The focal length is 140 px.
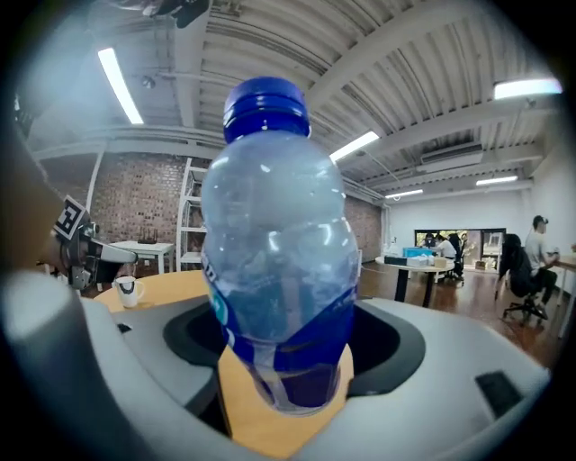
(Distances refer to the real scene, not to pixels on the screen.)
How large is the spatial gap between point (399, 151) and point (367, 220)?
2.803 metres

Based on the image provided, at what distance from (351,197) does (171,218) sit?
15.731 ft

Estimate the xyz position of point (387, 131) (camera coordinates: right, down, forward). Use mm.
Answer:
(1814, -1787, 1868)

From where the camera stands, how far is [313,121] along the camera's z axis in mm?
1965

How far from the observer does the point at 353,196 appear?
4.282 metres

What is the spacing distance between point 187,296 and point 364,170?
4.455m

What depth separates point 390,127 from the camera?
1743mm

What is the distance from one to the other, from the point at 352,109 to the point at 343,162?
1480 mm

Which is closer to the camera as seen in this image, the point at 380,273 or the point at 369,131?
the point at 369,131

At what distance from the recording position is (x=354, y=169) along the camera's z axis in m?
3.520

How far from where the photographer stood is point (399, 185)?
11.978 feet

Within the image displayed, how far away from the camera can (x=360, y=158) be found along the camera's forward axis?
2.644 m

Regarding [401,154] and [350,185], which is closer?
[401,154]

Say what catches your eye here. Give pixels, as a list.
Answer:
- bottle (278, 260)

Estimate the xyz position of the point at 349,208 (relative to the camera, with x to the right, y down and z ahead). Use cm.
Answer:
(195.5, -65.7, 415.4)

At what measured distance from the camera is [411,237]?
4049mm

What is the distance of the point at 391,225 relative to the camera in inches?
185.05

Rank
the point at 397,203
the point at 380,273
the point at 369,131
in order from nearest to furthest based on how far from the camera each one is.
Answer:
the point at 369,131
the point at 380,273
the point at 397,203
